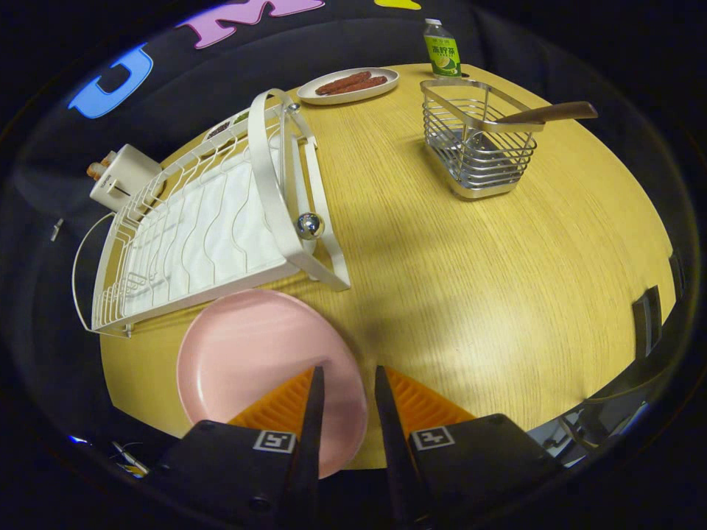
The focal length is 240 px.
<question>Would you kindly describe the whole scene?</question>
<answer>A wide-angle view looks over a light wood-grain table surrounded by dark fabric, with some colourful letter shapes on the backdrop. A white dish rack and a pink plate are on the left side, while a metal wire basket with a brown-handled utensil sits on the right. Towards the back are a white dish with reddish-brown items and a bottle with a green label, and the gripper's dark and orange fingers appear in the foreground.</answer>
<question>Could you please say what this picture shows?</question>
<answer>It shows a gripper above a wooden-topped table holding a pink plate, a white dish rack, a metal wire basket, a plate of reddish-brown food-like items and a bottle.</answer>
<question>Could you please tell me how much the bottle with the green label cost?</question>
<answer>Sorry, the photo can't show its price.</answer>
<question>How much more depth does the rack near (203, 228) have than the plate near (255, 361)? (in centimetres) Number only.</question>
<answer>8.4</answer>
